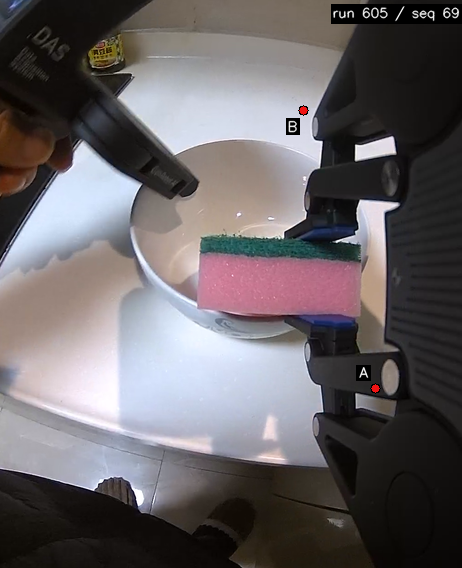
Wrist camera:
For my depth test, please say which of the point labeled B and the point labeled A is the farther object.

the point labeled B

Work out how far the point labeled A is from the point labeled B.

around 17.7 in

